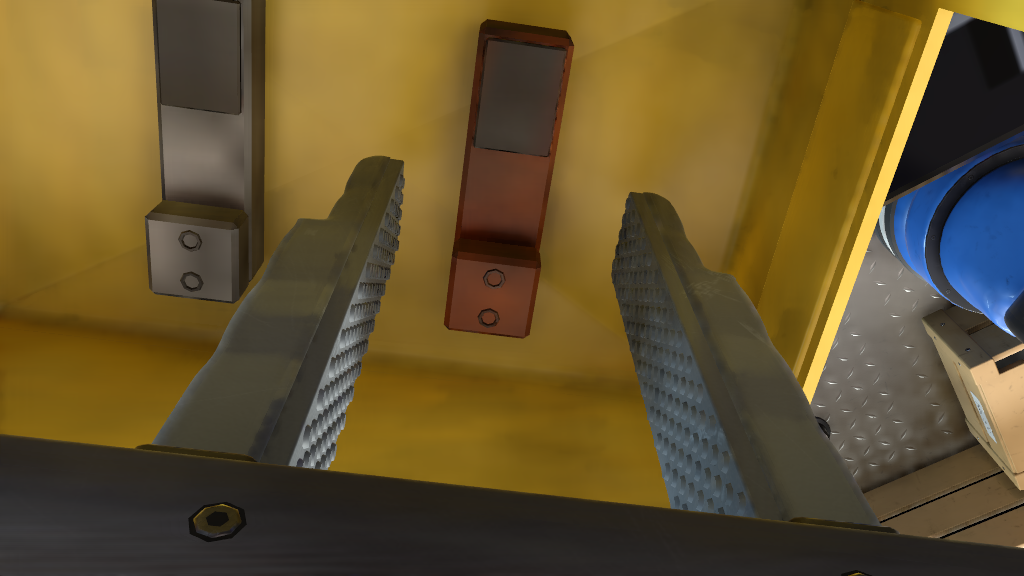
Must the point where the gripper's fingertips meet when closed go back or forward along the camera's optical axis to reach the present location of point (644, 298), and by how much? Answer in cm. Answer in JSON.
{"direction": "back", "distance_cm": 3.8}

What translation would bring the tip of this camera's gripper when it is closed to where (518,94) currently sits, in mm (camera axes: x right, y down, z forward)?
(2, -31, -2)

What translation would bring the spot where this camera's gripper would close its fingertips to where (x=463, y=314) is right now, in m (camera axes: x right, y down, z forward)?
(-0.013, 0.025, 0.015)

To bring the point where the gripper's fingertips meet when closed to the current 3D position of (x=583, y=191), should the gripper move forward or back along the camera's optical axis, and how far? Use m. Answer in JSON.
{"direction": "forward", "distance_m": 0.029}

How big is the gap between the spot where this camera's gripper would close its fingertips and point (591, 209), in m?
0.039

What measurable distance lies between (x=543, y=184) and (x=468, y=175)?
0.066ft

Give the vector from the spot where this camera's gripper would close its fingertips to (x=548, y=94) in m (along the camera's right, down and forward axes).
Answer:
(0.009, -0.031, -0.002)

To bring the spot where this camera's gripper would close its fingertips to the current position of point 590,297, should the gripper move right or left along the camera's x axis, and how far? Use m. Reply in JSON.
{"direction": "right", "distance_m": 0.024}

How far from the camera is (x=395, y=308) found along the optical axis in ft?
0.830

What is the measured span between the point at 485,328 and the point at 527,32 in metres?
0.079

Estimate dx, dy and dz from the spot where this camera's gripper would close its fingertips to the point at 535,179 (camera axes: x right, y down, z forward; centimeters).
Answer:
(0.7, -1.2, 1.0)

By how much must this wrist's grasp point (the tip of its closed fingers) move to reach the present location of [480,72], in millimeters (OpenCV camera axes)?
(-8, -37, -2)

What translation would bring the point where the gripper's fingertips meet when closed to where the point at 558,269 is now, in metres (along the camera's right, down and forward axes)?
(0.014, 0.012, 0.040)

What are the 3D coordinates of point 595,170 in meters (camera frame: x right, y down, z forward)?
(0.024, -0.034, 0.233)

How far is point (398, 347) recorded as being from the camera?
0.851ft

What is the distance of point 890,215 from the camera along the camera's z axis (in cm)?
93.2

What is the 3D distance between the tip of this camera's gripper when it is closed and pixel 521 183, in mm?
15

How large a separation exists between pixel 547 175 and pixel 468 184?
0.070 feet

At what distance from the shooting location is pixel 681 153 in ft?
0.759

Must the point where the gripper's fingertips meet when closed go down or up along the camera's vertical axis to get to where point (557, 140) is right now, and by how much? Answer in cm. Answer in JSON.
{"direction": "up", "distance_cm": 2.1}
